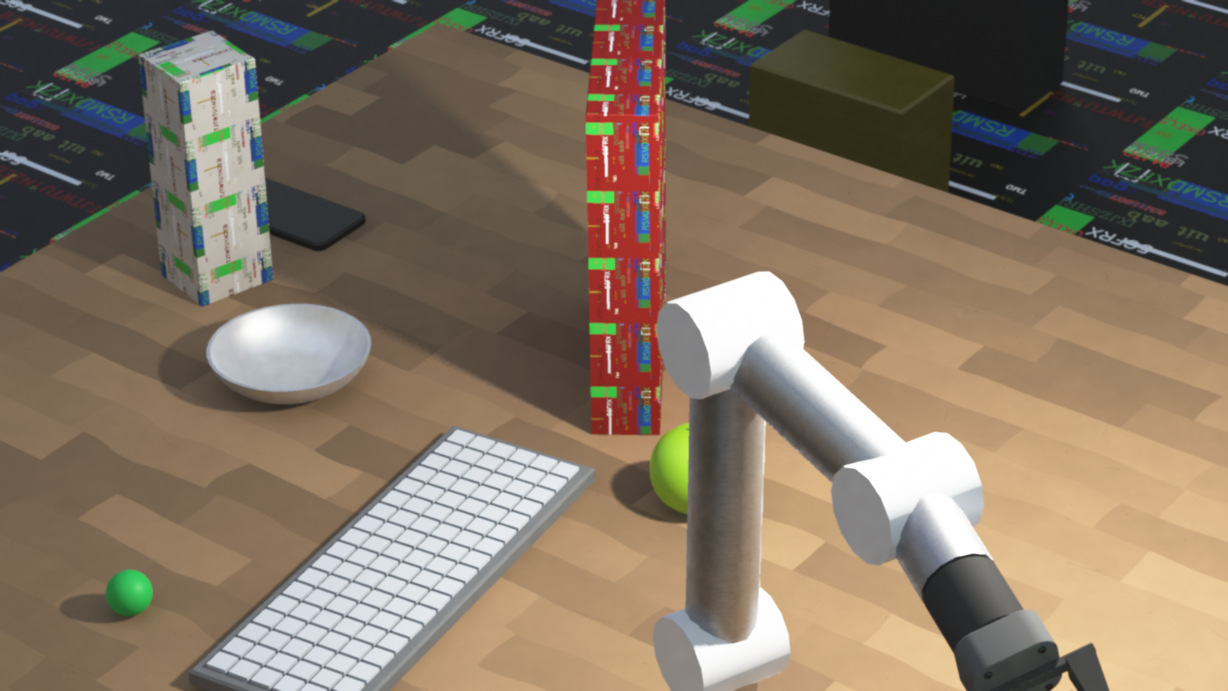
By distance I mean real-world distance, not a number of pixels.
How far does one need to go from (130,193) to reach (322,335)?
1931mm

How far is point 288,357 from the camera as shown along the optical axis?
254.8 centimetres

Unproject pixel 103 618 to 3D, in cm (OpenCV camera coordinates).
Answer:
(-37.5, 20.1, 225.5)

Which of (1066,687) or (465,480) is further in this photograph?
(465,480)

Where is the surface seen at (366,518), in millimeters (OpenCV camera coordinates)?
(-188, 132, 2329)

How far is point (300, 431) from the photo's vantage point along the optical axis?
8.074 feet

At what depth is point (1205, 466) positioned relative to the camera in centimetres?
240.5

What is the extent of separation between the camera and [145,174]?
447.0cm

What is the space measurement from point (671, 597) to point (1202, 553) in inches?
15.86

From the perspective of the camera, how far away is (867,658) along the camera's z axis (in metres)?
2.204

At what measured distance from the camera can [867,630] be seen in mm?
2233

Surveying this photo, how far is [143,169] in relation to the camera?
448.1cm

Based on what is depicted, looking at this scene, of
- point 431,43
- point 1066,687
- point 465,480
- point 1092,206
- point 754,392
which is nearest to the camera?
point 754,392

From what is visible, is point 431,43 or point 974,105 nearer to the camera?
point 431,43

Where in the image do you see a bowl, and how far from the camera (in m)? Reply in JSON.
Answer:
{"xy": [289, 352], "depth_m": 2.553}

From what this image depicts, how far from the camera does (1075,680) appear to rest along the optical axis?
5.703 ft

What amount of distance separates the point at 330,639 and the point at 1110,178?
2.446 metres

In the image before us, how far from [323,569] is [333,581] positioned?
0.70 inches
